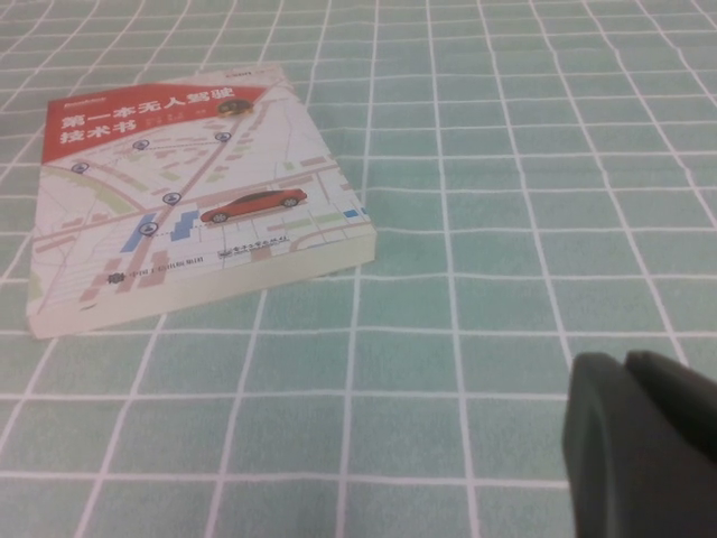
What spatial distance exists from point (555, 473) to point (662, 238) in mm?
166

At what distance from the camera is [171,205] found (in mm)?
383

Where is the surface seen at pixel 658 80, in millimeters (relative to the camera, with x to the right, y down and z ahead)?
(228, -145, 504)

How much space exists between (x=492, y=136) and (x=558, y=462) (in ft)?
0.84

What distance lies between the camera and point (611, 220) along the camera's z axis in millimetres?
375

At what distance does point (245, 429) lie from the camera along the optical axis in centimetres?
28.1

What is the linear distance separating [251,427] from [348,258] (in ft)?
0.36

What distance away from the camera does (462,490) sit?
0.25m

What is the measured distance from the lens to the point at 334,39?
0.61 meters

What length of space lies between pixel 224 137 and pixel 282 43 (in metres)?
0.21

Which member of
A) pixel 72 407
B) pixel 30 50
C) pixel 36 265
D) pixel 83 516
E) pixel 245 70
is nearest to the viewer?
pixel 83 516

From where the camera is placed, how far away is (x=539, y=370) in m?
0.30

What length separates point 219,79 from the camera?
0.51 m

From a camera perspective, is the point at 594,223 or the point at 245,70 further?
the point at 245,70

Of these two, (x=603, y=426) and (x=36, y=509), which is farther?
(x=36, y=509)

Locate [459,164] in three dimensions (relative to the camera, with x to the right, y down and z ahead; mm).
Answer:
(70, -72, 430)

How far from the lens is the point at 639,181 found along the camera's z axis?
40.3cm

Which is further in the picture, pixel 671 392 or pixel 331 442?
pixel 331 442

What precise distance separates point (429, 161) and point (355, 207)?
9.0 cm

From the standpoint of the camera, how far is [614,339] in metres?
0.31

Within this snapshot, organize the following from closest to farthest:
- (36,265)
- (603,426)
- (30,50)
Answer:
(603,426) → (36,265) → (30,50)

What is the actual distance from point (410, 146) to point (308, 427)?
235 millimetres

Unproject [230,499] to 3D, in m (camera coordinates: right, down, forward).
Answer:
(-0.045, 0.084, 0.257)
